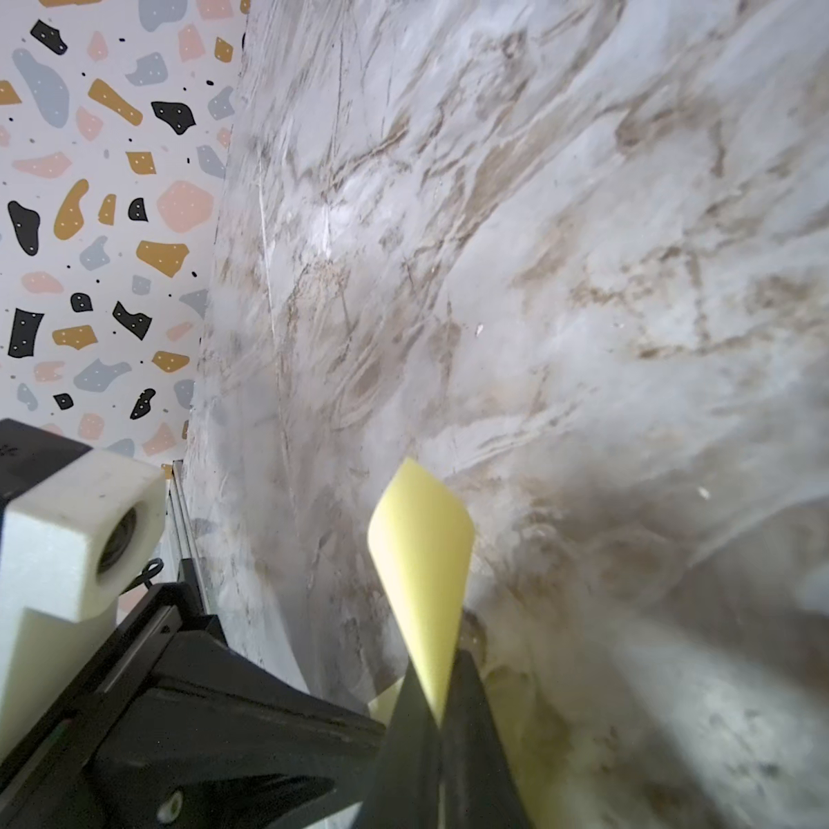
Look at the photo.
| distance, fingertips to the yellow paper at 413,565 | 2.2 centimetres |
